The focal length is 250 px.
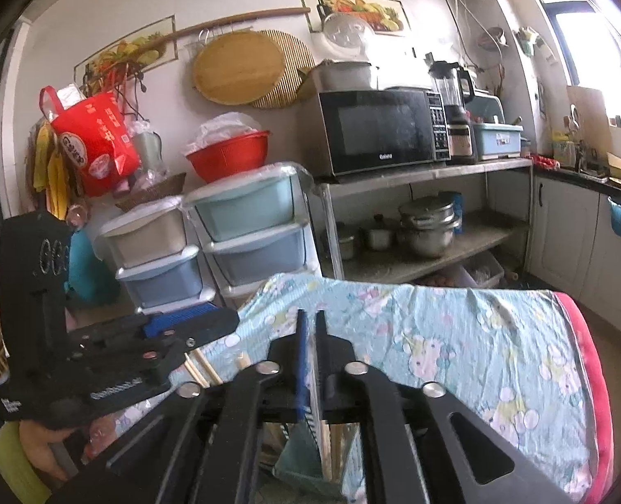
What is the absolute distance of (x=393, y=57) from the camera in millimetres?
909

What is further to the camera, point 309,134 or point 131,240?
point 309,134

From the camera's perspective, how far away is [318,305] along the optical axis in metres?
0.55

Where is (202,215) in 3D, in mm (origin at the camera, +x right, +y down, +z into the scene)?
(-318, -109, 690)

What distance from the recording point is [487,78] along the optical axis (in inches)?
39.11

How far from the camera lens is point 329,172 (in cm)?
71.9

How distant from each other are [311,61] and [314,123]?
42.6 centimetres

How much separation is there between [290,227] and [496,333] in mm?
591

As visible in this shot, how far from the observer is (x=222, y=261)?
75.4 centimetres

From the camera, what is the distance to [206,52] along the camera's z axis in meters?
0.72

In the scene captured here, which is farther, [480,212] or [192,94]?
[480,212]

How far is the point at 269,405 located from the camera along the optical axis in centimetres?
6.4

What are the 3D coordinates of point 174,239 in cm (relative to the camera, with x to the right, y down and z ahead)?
(-42.3, -3.9, 70.5)

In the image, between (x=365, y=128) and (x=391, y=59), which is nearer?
(x=365, y=128)

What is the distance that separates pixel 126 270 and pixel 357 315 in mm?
748

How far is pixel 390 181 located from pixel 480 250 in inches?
21.87

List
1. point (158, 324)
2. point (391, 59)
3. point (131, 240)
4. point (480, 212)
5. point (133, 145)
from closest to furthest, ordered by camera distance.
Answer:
point (158, 324), point (131, 240), point (133, 145), point (391, 59), point (480, 212)

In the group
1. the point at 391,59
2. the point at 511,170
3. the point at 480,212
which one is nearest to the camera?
the point at 391,59

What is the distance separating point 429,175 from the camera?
28.99 inches

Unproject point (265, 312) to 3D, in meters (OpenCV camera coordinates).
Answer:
(-0.101, 0.137, 0.552)

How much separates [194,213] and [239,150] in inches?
9.01

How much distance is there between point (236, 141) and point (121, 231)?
448mm

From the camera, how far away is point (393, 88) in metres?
0.66
